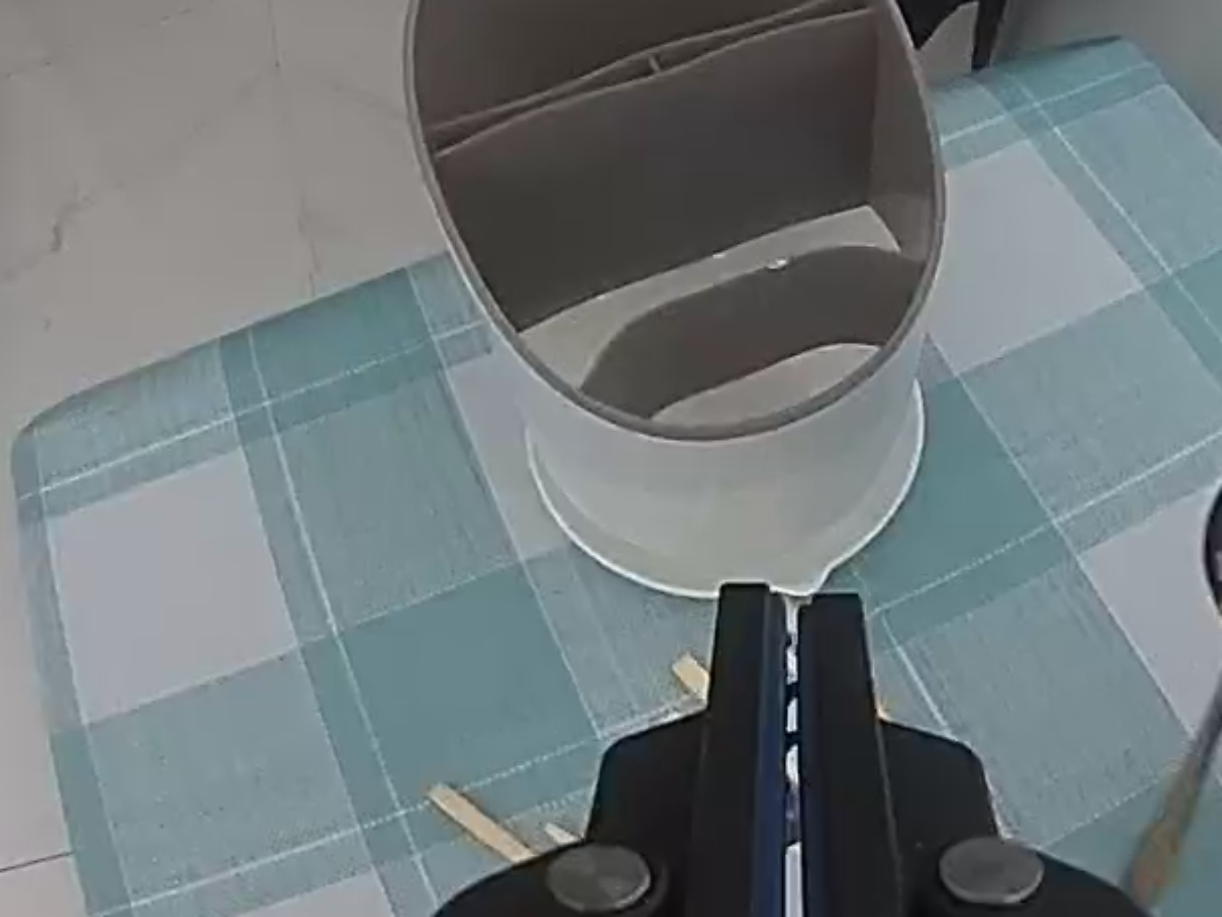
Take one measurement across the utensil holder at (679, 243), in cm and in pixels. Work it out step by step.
True span ~ 10.8 cm
Edge pixels: (475, 295), (935, 135)
Span in the image = sqrt((935 - 475)**2 + (295 - 135)**2) = 487 px
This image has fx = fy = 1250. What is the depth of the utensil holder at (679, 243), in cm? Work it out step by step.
Depth = focal length * true span / span in the image = 1250 * 10.8 / 487 = 27.7 cm
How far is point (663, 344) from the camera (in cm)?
26.7
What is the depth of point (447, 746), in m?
0.323
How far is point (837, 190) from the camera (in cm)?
30.3
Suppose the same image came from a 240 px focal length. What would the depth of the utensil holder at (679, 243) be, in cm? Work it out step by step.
Depth = focal length * true span / span in the image = 240 * 10.8 / 487 = 5.3 cm
